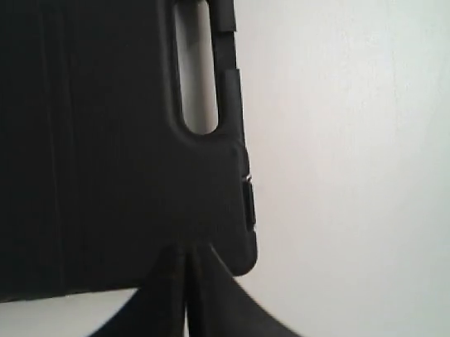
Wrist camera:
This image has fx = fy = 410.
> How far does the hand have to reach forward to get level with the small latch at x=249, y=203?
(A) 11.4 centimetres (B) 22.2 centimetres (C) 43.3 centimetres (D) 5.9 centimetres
(A) 11.4 centimetres
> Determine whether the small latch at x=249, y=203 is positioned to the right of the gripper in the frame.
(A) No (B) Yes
(B) Yes
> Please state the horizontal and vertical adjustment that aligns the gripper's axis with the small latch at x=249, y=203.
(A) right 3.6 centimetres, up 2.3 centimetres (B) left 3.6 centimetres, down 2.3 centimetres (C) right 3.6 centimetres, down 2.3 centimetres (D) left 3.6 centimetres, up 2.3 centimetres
(C) right 3.6 centimetres, down 2.3 centimetres
